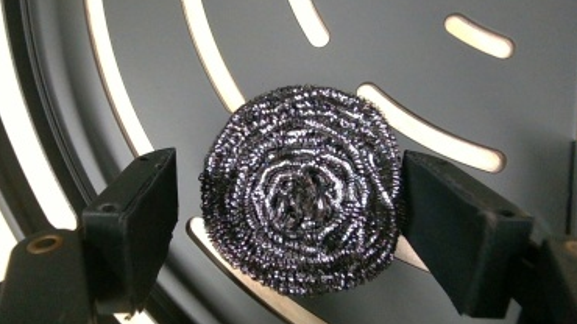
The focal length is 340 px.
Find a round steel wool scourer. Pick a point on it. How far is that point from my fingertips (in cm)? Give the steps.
Where the fingertips would meet: pixel (280, 164), depth ≈ 11.2 cm
Round steel wool scourer: pixel (301, 176), depth ≈ 8.3 cm
Forward = object depth - fingertip depth = 8.3 - 11.2 = -2.9 cm
Right of the fingertips ≈ 0.3 cm
Down from the fingertips ≈ 0.1 cm
Total distance = √(forward² + right² + down²) = √((-2.9)² + 0.3² + 0.1²) = 2.9 cm
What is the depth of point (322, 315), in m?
0.12
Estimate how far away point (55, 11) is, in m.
0.14
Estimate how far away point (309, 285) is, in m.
0.08
